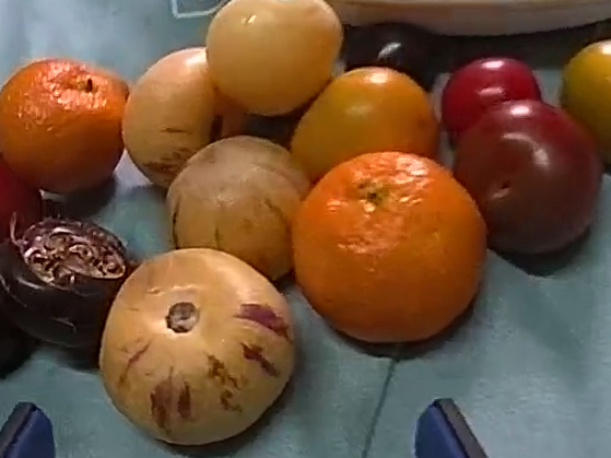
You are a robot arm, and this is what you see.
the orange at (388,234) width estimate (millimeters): 45
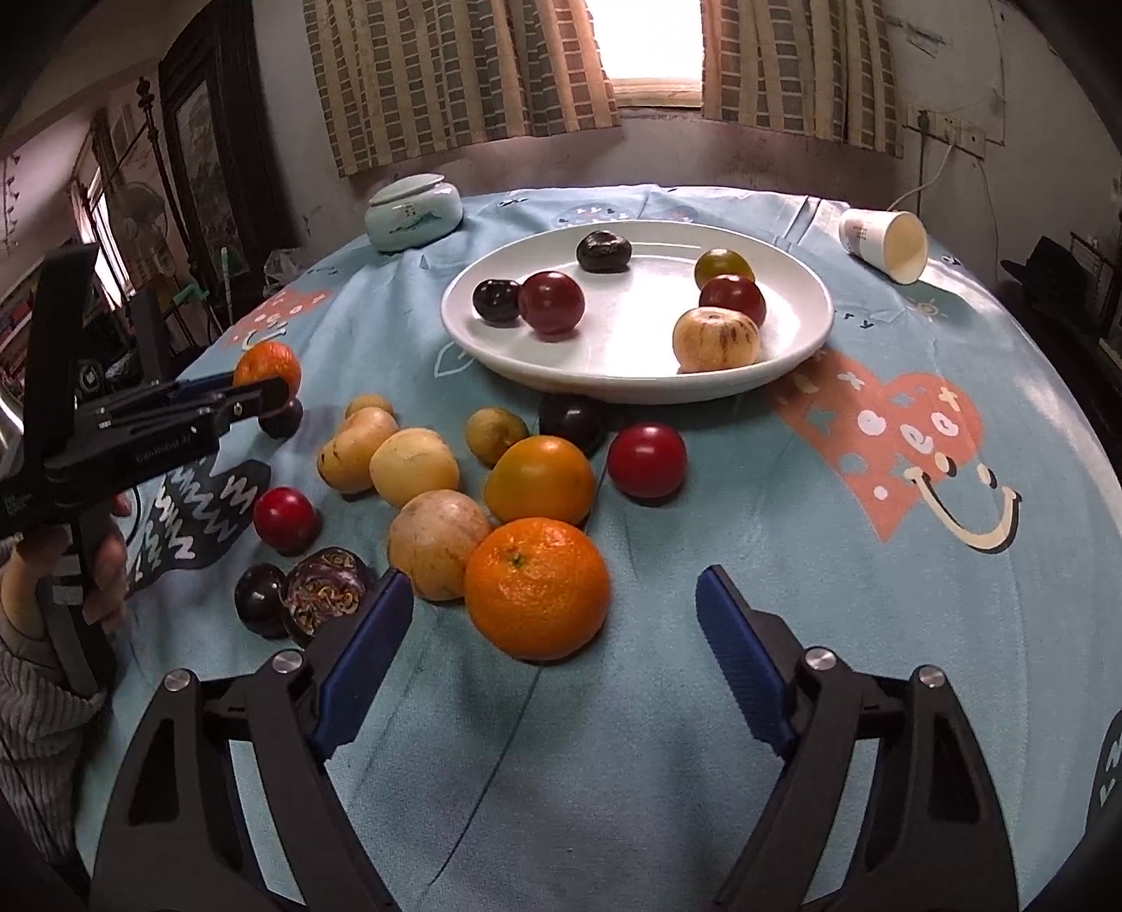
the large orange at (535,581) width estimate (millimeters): 44
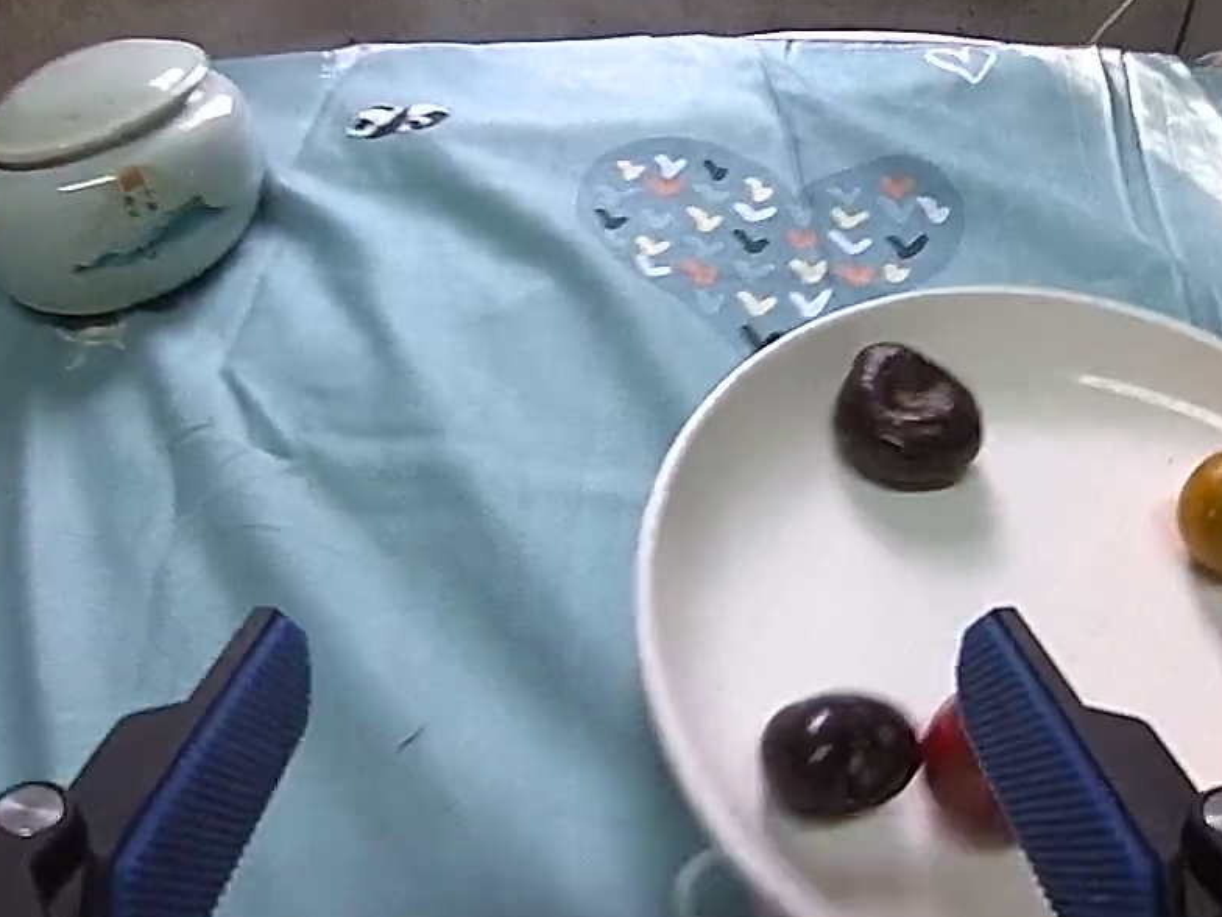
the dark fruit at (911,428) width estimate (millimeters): 47
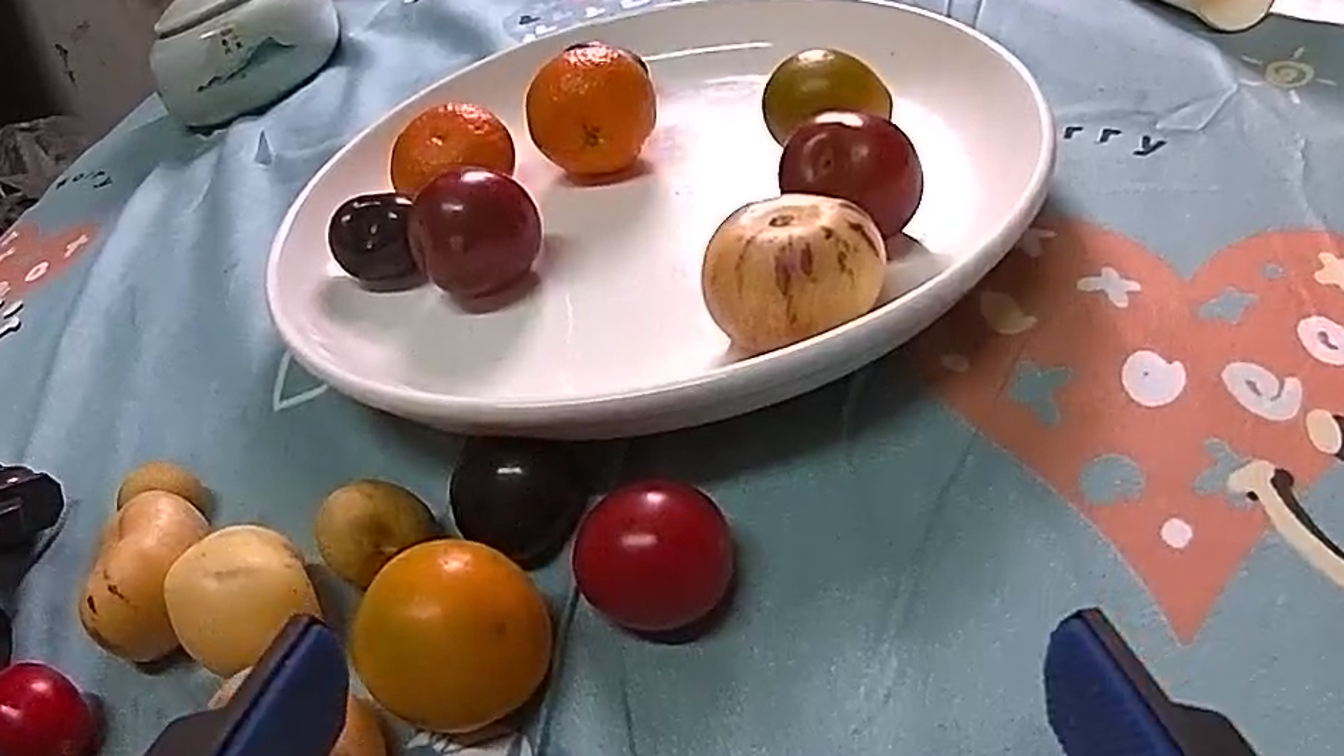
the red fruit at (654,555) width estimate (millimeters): 31
